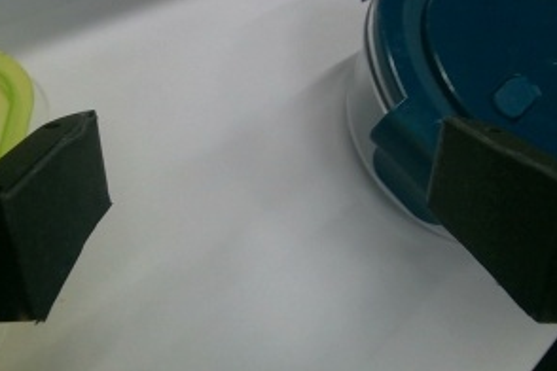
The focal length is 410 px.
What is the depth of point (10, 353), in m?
0.14
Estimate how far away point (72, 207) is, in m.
0.09
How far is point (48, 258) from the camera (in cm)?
7.9
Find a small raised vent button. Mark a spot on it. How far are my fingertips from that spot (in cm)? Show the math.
Where the fingertips would meet: at (258, 128), depth ≈ 10.8 cm
Small raised vent button: at (518, 93), depth ≈ 15.3 cm
Ahead = object depth - fingertip depth = 15.3 - 10.8 = 4.5 cm
Right of the fingertips ≈ 9.9 cm
Down from the fingertips ≈ -1.5 cm
Total distance = √(ahead² + right² + down²) = √(4.5² + 9.9² + (-1.5)²) = 11.0 cm
